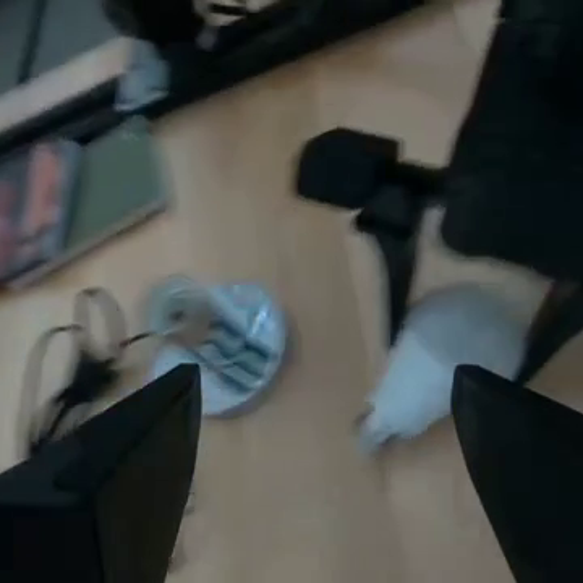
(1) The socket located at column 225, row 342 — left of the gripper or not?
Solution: yes
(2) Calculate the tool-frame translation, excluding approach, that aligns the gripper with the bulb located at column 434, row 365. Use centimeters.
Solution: You'd move 6.8 cm right and 6.7 cm down.
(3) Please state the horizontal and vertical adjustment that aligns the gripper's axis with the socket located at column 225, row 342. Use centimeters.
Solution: Move 4.3 cm left and 9.0 cm down.
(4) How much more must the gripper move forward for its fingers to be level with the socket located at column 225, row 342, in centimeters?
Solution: 21.1 cm ahead.
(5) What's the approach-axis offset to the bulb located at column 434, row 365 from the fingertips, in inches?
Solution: Looks like 5.3 in.
